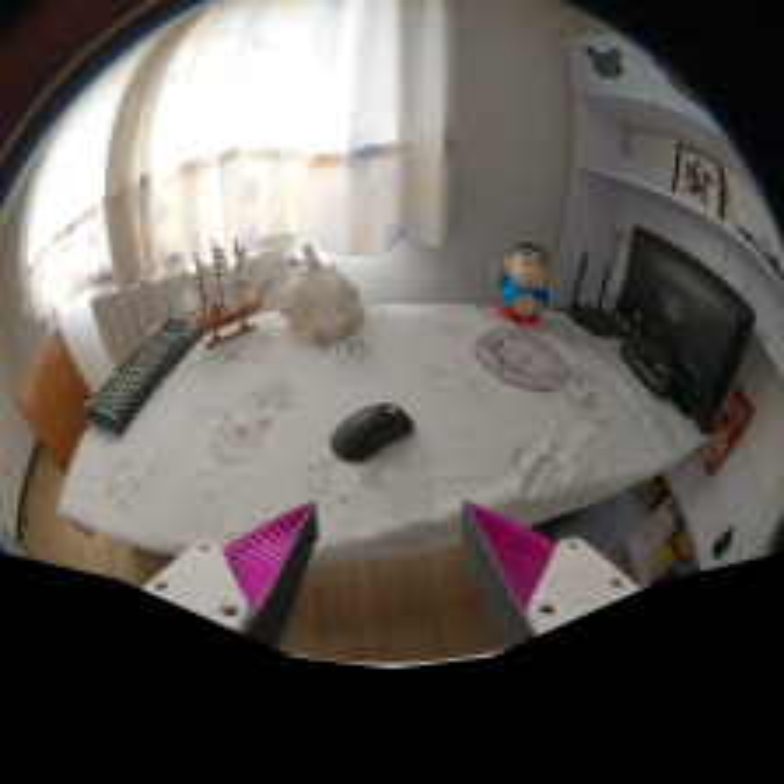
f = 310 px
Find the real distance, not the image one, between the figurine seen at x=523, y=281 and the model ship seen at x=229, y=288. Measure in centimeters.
Approx. 67.5 centimeters

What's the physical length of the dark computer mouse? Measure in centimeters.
Approx. 12.2 centimeters

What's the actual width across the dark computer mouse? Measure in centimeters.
Approx. 6.4 centimeters

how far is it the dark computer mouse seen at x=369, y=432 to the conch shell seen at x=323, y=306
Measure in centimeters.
Approx. 30.5 centimeters

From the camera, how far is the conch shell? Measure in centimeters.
Approx. 59.2 centimeters

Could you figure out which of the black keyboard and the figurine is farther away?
The figurine

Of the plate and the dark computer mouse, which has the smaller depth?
The dark computer mouse

